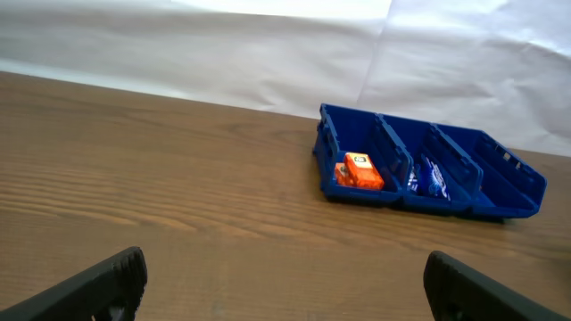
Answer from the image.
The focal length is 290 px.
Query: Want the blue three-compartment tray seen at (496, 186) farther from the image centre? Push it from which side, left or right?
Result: left
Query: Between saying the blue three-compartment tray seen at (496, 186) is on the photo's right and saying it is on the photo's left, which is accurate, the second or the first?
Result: the first
